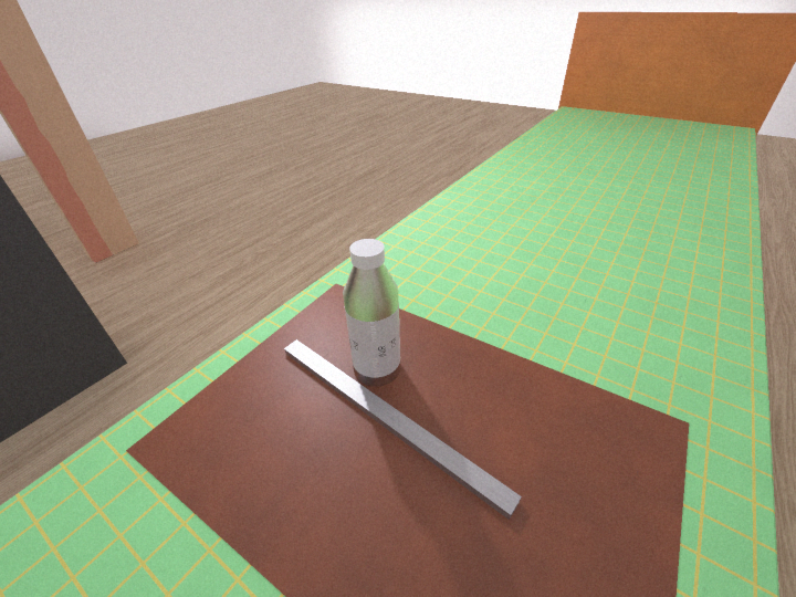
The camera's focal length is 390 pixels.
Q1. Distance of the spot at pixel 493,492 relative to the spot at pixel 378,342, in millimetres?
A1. 162

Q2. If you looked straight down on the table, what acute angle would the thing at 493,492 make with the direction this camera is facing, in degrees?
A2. 49

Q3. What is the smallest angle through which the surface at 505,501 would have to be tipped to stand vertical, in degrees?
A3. 89

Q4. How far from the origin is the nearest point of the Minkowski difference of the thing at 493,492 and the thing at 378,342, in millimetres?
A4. 7

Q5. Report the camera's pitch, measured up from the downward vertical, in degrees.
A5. 51

